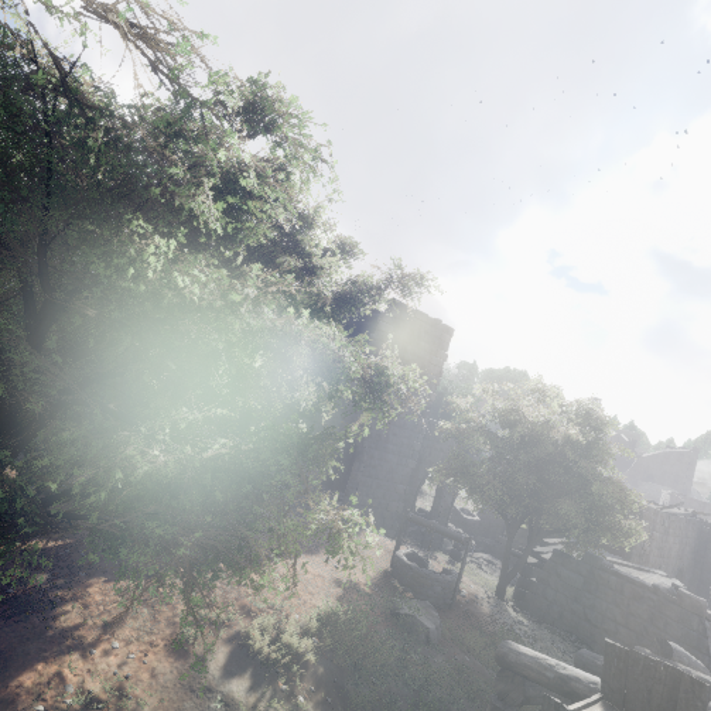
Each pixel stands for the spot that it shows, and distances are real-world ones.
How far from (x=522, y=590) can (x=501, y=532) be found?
46.1ft

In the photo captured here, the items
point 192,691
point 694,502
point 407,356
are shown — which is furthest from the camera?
point 694,502

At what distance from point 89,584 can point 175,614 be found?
5.09 feet

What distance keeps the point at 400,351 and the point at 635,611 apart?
40.1ft

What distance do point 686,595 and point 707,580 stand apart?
20505 millimetres

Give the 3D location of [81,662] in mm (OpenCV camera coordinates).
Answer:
(-3809, 4260, 6411)

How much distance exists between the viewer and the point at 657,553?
24.9 m

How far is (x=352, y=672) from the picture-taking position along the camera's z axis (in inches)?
333

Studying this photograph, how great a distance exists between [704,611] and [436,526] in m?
7.33

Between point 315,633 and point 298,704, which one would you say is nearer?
point 298,704

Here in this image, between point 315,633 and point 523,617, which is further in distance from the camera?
point 523,617

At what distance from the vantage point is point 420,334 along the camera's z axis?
2115cm

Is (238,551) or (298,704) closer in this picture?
(238,551)

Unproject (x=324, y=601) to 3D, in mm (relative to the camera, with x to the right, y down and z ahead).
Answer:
(-677, 5388, 10042)

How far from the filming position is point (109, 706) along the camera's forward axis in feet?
19.8

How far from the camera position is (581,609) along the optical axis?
14590 millimetres

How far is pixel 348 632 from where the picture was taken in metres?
8.69

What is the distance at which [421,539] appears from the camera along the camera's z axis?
25.9 metres

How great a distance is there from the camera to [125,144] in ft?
9.33

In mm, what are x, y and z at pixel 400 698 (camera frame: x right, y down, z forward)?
(835, 6306, 8439)

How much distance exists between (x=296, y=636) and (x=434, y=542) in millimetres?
17611

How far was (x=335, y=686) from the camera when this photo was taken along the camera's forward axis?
25.7ft

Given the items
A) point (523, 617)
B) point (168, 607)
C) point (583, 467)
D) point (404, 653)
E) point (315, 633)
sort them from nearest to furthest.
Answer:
point (168, 607)
point (315, 633)
point (404, 653)
point (583, 467)
point (523, 617)
